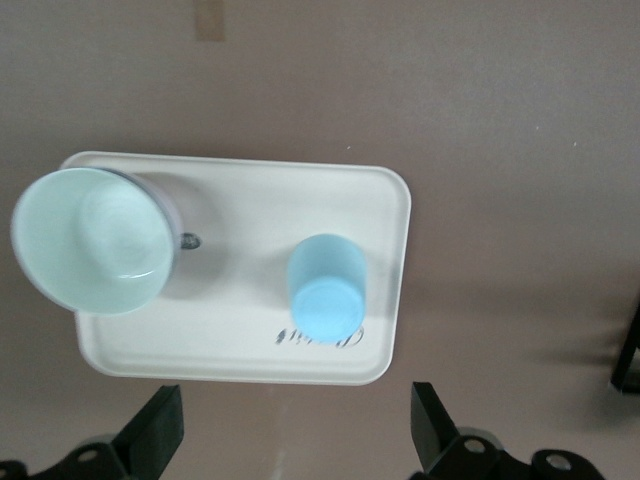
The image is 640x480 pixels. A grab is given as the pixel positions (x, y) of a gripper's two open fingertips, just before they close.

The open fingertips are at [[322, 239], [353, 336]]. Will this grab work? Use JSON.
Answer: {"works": true}

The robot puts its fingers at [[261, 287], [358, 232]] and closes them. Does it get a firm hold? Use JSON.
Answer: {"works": false, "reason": "slips"}

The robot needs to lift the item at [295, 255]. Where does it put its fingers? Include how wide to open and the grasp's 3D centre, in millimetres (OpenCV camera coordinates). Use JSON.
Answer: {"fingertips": [[278, 292], [374, 283]], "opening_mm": 78, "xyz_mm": [2, 35, 312]}

